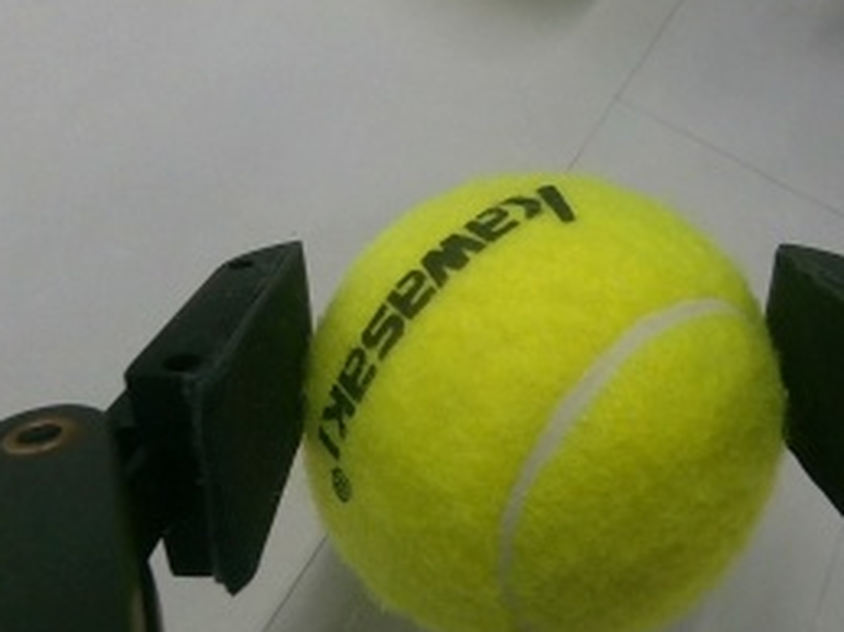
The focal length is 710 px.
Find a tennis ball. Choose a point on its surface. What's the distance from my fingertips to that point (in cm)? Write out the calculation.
Where the fingertips would meet: at (522, 324), depth ≈ 10.8 cm
Tennis ball: at (545, 395), depth ≈ 6.5 cm
Ahead = object depth − fingertip depth = 6.5 − 10.8 = -4.3 cm
Right of the fingertips ≈ 0.0 cm
Down from the fingertips ≈ 0.8 cm
Straight-line distance = √(ahead² + right² + down²) = √((-4.3)² + 0.0² + 0.8²) = 4.4 cm
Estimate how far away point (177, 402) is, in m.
0.070
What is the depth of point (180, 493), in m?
0.075
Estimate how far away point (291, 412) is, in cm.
9.5
